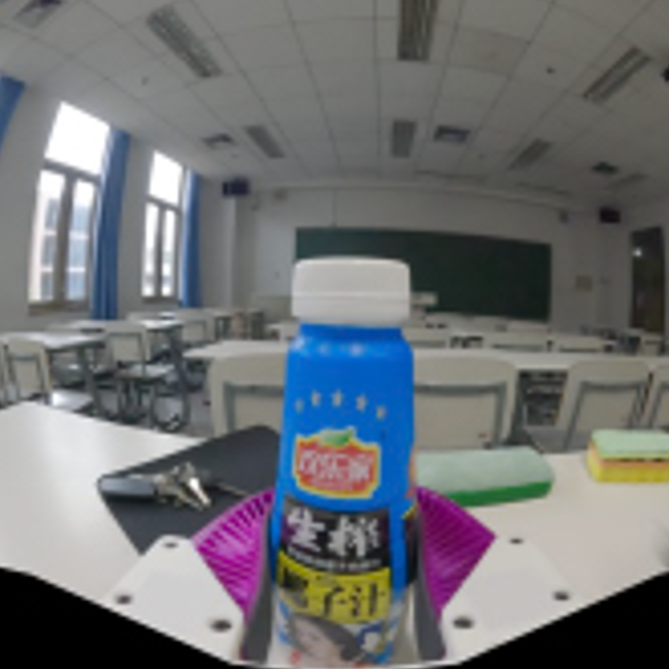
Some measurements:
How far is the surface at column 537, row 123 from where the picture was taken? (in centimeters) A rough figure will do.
300 centimeters

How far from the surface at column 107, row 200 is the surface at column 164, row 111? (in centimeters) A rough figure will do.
116 centimeters

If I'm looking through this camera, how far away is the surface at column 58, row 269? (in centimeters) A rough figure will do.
284 centimeters

